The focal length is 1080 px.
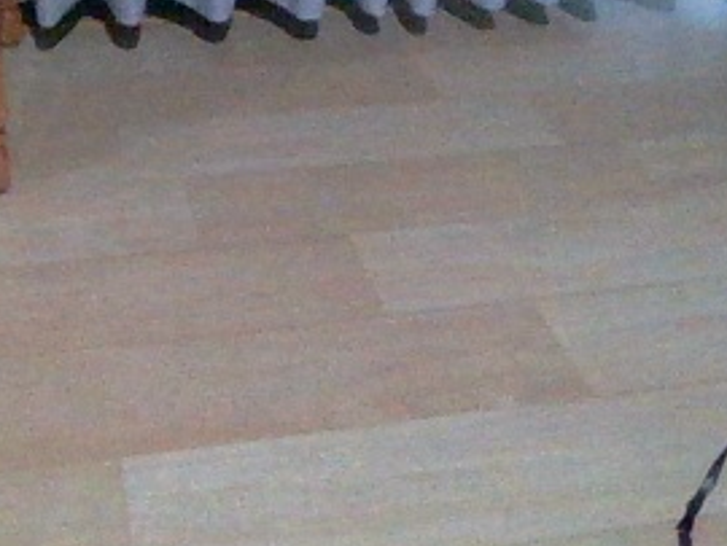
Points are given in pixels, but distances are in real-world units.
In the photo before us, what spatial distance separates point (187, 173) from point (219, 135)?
85 millimetres

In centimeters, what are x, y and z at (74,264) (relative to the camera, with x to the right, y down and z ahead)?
(-28.1, -0.8, 102.4)

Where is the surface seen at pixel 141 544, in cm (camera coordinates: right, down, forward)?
(-16.1, 19.5, 78.1)

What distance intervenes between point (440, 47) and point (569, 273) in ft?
1.529

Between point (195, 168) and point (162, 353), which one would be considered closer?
point (162, 353)

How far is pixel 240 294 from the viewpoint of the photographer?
3.327 feet

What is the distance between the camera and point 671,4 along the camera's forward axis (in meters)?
1.472

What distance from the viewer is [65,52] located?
4.418 feet

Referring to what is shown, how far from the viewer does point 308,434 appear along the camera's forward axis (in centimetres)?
88.8

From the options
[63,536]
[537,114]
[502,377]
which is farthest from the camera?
[537,114]

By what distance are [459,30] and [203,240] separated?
1.891 feet

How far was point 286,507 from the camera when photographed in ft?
2.703

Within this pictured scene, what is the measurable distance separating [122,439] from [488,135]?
0.604 metres

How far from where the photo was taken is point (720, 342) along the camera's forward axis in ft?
3.362

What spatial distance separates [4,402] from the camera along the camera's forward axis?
0.877 meters

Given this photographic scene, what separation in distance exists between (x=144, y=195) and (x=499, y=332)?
0.394m

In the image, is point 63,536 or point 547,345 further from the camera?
point 547,345

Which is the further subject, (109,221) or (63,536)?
(109,221)

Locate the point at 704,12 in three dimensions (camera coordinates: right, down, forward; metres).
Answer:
(0.482, -0.374, 1.558)

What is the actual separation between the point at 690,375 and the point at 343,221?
1.180 ft

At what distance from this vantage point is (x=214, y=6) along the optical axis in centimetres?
130.9

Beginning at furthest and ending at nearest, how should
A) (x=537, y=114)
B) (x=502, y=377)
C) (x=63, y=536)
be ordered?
1. (x=537, y=114)
2. (x=502, y=377)
3. (x=63, y=536)

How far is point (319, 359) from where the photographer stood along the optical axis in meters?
0.958
